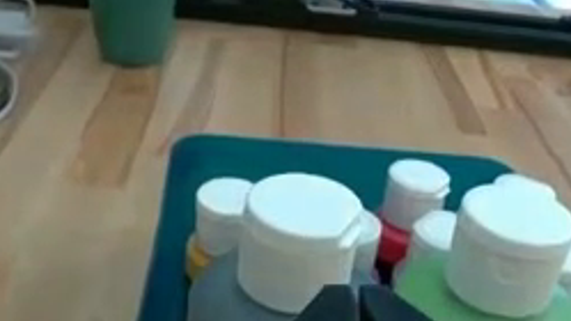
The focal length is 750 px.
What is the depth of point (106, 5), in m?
0.601
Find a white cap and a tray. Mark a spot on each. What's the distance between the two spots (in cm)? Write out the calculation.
White cap: at (301, 209), depth ≈ 16.8 cm
Tray: at (205, 157), depth ≈ 40.1 cm
Gap in the image plane ≈ 5.7 cm
Depth gap = 40.1 − 16.8 = 23.3 cm
Distance = √(gap in the image plane² + depth gap²) = √(5.7² + 23.3²) = 24.0 cm
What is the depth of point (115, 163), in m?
0.497
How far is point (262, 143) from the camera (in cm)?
40.2
